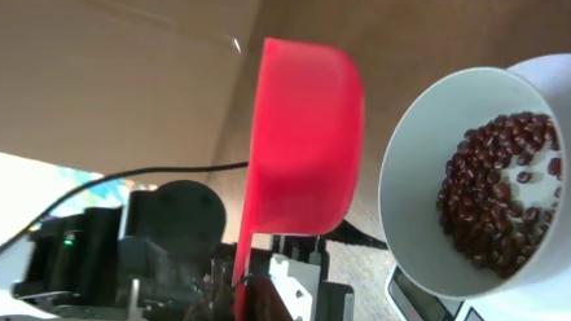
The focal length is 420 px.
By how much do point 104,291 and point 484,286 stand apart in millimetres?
258

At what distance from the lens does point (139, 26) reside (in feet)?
2.906

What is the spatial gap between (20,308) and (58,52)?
27.38 inches

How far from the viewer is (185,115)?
999 mm

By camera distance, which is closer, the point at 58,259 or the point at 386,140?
the point at 58,259

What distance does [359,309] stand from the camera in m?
0.419

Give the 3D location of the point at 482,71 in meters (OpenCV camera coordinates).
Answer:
(0.102, -0.047, 0.227)

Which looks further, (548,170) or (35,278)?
(35,278)

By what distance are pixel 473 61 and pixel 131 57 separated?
29.98 inches

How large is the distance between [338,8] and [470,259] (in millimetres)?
427

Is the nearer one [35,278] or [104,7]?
[35,278]

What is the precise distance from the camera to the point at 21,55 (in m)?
0.831

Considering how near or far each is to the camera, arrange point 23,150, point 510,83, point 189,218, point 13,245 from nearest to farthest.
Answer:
1. point 510,83
2. point 189,218
3. point 13,245
4. point 23,150

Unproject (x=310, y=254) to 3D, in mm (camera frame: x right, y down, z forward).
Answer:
(18, 72, 330)

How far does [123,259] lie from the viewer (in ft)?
0.929

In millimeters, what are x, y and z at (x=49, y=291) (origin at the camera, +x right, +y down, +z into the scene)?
(-176, 98, 301)

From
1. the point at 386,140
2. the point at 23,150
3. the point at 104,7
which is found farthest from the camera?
the point at 23,150

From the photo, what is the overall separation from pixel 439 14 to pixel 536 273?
0.271m

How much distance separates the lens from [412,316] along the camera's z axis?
0.333 meters

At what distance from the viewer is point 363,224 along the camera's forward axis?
441 millimetres

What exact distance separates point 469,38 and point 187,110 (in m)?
0.749

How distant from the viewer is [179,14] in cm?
90.4

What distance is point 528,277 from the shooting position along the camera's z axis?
0.193m
